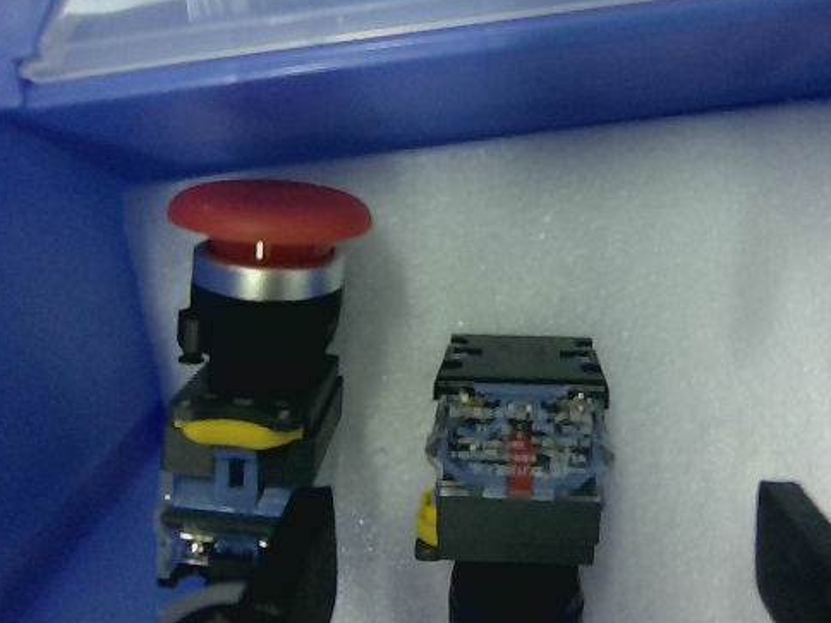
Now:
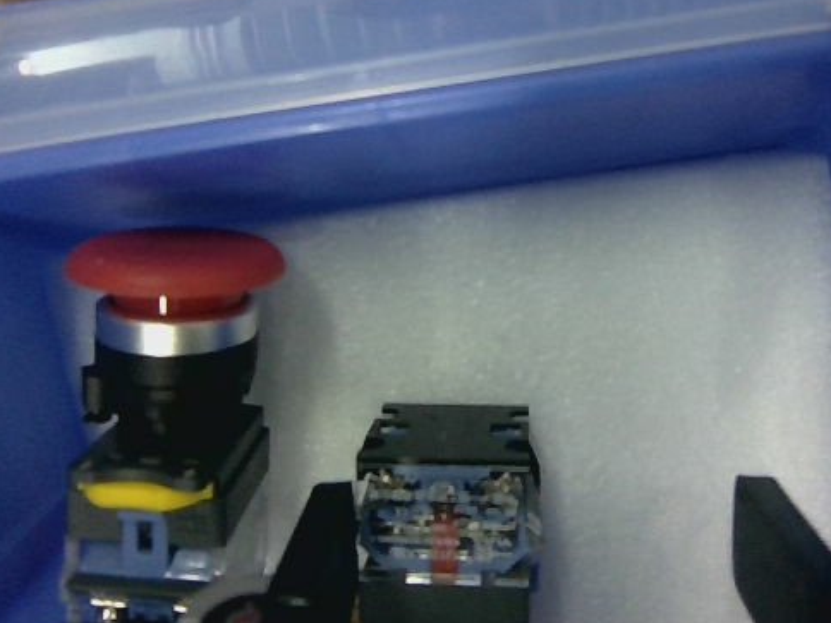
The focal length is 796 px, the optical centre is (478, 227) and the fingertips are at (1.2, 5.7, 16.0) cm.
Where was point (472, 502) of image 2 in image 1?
[549, 420]
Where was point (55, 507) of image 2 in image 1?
[134, 428]
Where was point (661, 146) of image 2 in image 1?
[727, 88]
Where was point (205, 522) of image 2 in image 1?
[293, 462]
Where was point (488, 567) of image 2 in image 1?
[562, 483]
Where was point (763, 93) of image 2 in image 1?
out of view
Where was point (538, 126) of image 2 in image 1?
[619, 60]
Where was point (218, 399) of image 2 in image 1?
[306, 344]
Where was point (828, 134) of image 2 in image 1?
out of view
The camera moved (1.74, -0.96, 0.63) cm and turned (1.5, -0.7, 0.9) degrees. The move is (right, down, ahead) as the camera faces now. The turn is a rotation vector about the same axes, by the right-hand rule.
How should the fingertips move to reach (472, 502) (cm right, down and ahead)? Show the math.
Same point in image 1: (549, 420)
Lens distortion: small
Without the rotation = (549, 420) rotated by (-1.5, 0.7, -0.9) degrees = (563, 441)
Shift in x = 563 - 472 = 91 px
Pixels from centre = 563 - 478 = 85 px
Depth = (focal length * move right - pixels from centre * move ahead) / shift = (796 * 1.74 - 85 * 0.63) / 91 = (1385.04 - 53.55) / 91 = 1331.49 / 91 = 14.6 cm
Right of the camera = (x - centre x) * depth / focal length = (472 - 478) * 14.6 / 796 = -0.1 cm
Down from the camera = (y - centre y) * depth / focal length = (502 - 227) * 14.6 / 796 = 5.0 cm
Offset = (right, down, depth) - fingertips = (-0.1, 5.0, 14.6) - (1.2, 5.7, 16.0) = (-1.3, -0.7, -1.4) cm
Between the fingers? yes
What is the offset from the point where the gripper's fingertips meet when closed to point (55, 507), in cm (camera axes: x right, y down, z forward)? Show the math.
Same point in image 1: (134, 428)
Lens distortion: small
Without the rotation = (134, 428) rotated by (-1.5, 0.7, -0.9) degrees = (146, 455)
Shift in x = 146 - 55 = 91 px
Pixels from centre = 146 - 478 = -332 px
Depth = (focal length * move right - pixels from centre * move ahead) / shift = (796 * 1.74 - (-332) * 0.63) / 91 = (1385.04 - (-209.16)) / 91 = 1594.2 / 91 = 17.5 cm
Right of the camera = (x - centre x) * depth / focal length = (55 - 478) * 17.5 / 796 = -9.3 cm
Down from the camera = (y - centre y) * depth / focal length = (507 - 227) * 17.5 / 796 = 6.2 cm
Offset = (right, down, depth) - fingertips = (-9.3, 6.2, 17.5) - (1.2, 5.7, 16.0) = (-10.5, 0.5, 1.5) cm
Between the fingers? no
